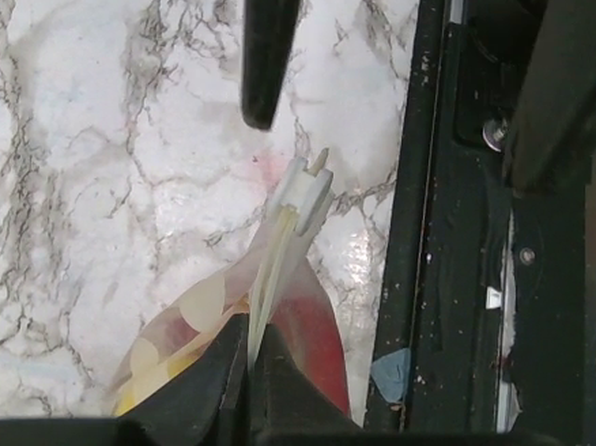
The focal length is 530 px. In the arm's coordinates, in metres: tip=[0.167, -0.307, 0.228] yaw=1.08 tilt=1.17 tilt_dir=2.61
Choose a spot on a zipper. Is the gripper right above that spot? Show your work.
Zipper: pixel (297, 216)
Going straight down, the gripper lands at: (251, 337)
Offset right in the image ≈ 0.008 m
Offset up in the image ≈ 0.018 m
Image right, in the arm's axes = (cos(yaw), sin(yaw)) = (cos(1.08), sin(1.08)) = (0.471, 0.882)
Image up, in the arm's axes = (-sin(yaw), cos(yaw)) = (-0.882, 0.471)
Move = offset right × image right + offset up × image up = 0.008 × (0.471, 0.882) + 0.018 × (-0.882, 0.471) = (-0.012, 0.016) m
Target = tip + move = (0.167, -0.307) + (-0.012, 0.016) = (0.155, -0.291) m
Distance to move = √((-0.012)² + 0.016²) = 0.02000 m
Lined up (within 0.02 m)? 0.02000 ≥ 0.02, so no
